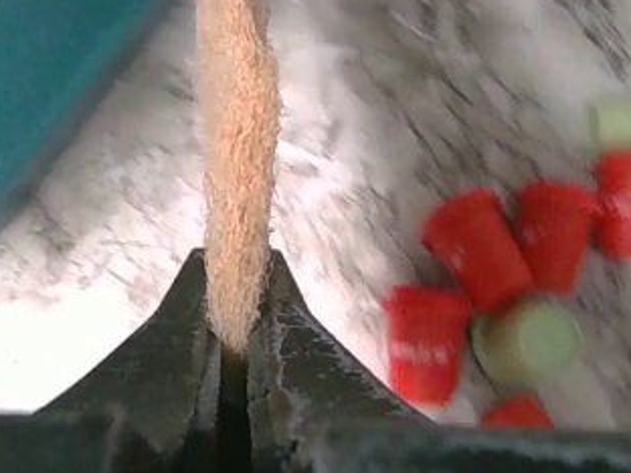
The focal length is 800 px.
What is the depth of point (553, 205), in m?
0.315
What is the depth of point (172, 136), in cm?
35.0
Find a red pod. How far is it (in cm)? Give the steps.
Pixel: (464, 233)
Edge pixels: (451, 199), (503, 304)
Apparent size = √((503 - 451)² + (304 - 199)²) = 117 px
True size ≈ 4.5 cm
Depth = focal length · true size / apparent size = 800 · 4.5 / 117 = 30.8 cm
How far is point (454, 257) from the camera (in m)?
0.311
